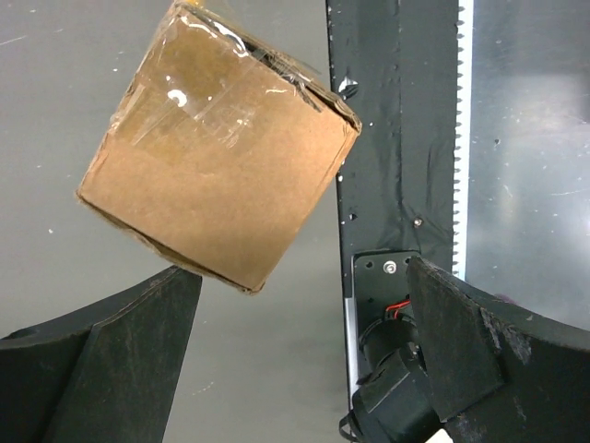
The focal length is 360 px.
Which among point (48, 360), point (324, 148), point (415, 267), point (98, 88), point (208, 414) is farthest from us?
point (208, 414)

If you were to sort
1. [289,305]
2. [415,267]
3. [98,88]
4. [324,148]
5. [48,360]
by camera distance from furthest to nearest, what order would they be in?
[289,305]
[98,88]
[415,267]
[324,148]
[48,360]

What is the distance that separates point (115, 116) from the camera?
4.33 inches

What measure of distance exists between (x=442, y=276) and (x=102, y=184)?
0.114 metres

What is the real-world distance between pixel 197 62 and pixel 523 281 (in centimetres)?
40.5

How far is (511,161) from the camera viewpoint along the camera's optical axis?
0.352 meters

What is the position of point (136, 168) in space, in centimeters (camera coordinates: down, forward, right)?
(-1.7, 11.4, -5.2)

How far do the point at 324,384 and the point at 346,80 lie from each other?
0.326 meters

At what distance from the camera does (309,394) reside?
0.414 meters

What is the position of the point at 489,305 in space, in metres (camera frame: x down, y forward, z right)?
(0.021, 0.093, 0.049)

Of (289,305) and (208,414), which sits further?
(208,414)

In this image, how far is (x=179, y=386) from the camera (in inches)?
15.88

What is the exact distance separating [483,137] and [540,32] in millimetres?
101

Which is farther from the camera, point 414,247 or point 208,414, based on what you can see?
point 208,414

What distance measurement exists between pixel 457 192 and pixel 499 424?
309mm

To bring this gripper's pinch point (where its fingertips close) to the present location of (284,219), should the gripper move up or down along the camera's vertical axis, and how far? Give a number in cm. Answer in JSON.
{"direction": "up", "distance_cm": 2.0}

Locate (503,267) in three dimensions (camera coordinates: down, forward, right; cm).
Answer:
(4.8, 38.1, 21.7)

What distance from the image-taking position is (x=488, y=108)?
1.110 feet

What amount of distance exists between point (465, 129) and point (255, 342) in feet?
1.005

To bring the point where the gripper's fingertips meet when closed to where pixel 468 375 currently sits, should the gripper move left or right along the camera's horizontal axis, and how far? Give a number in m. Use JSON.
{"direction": "right", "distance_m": 0.043}

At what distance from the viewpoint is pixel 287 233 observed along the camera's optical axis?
0.408 ft

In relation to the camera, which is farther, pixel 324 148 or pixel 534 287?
pixel 534 287

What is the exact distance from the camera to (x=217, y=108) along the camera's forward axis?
4.39 inches

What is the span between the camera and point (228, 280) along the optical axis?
128mm

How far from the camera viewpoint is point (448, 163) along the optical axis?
13.74 inches

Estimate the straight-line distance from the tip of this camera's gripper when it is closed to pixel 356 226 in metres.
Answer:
0.223

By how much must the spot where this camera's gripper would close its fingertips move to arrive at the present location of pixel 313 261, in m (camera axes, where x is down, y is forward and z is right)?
(0.022, 0.225, 0.014)
